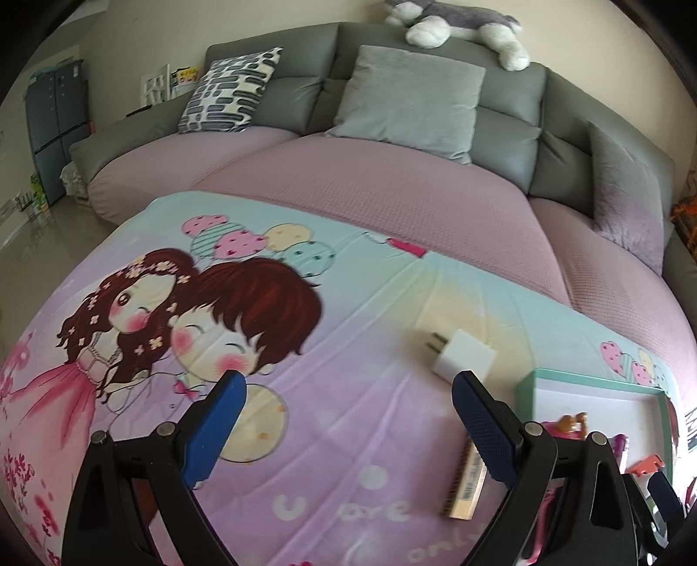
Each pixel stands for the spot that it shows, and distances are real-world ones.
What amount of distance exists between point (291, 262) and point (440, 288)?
16.2cm

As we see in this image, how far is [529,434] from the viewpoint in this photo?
0.063 metres

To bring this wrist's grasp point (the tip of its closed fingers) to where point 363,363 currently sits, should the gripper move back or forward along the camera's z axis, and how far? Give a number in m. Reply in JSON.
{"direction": "forward", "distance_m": 0.080}

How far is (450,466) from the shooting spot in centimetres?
15.7

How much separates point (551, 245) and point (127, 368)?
0.748 m

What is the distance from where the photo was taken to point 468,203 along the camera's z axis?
43.5cm

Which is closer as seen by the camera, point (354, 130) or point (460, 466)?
point (460, 466)

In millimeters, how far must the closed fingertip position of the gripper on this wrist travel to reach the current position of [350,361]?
81

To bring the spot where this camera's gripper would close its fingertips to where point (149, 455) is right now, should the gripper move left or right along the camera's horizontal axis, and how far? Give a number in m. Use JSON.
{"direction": "left", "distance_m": 0.057}

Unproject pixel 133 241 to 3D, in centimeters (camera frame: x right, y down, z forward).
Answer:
(-30.7, -8.3, 28.7)

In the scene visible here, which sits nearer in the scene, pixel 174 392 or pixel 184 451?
pixel 184 451

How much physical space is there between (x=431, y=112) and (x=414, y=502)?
2.572ft

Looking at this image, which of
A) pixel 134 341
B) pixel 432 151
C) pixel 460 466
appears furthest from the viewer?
pixel 432 151

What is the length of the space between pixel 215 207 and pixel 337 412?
343 mm

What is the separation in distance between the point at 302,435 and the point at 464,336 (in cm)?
15.0

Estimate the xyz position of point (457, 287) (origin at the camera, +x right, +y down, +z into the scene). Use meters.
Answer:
(0.121, -0.014, 0.278)

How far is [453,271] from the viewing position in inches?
11.79

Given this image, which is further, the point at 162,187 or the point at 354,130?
the point at 354,130

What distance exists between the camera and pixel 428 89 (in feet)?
1.786

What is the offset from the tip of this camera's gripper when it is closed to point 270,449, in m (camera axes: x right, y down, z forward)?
(-0.053, 0.069, 0.030)

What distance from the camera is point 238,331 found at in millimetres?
217

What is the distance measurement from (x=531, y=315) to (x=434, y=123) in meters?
0.575

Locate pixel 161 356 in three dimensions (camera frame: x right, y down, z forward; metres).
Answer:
(-0.165, 0.050, 0.192)

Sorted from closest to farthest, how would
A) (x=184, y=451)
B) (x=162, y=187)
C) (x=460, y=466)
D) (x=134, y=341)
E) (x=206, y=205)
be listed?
(x=184, y=451)
(x=460, y=466)
(x=134, y=341)
(x=206, y=205)
(x=162, y=187)

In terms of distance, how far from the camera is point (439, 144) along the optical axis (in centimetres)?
58.7

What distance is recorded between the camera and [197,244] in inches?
11.34

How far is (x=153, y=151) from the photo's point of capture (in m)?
0.661
